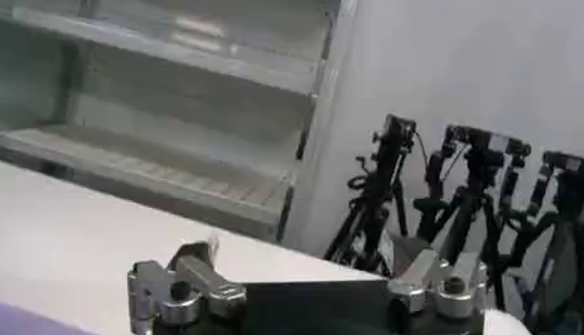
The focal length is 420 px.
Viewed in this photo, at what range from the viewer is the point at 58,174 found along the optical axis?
1550 millimetres

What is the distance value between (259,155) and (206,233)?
0.791 metres

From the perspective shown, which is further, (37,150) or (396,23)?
(396,23)

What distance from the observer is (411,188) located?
1583mm

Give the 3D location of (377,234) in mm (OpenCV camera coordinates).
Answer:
(228, 179, 1116)

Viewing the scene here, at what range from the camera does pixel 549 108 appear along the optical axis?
1.553 meters

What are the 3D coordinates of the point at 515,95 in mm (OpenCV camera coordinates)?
(840, -273, 1554)

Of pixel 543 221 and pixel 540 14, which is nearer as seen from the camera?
pixel 543 221

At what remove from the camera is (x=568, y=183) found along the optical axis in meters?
1.171

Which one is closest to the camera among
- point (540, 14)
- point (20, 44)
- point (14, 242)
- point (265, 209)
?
point (14, 242)

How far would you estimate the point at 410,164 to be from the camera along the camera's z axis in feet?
5.194

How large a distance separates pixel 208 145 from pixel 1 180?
82.0cm

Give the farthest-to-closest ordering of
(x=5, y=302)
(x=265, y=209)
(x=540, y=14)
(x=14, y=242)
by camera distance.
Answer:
(x=540, y=14), (x=265, y=209), (x=14, y=242), (x=5, y=302)

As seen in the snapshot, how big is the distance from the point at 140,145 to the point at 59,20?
47.9 cm

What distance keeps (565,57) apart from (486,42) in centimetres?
29.5

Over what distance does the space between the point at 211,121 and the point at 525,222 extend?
1.101 m

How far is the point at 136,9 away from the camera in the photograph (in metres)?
1.501

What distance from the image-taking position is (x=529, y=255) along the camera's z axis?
148.2 centimetres

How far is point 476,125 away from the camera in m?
1.579

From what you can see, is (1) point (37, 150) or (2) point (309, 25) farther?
(2) point (309, 25)

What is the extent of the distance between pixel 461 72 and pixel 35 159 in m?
1.583

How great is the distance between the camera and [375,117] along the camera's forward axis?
1578 mm

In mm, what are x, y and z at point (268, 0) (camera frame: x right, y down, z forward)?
(-84, -582, 1441)
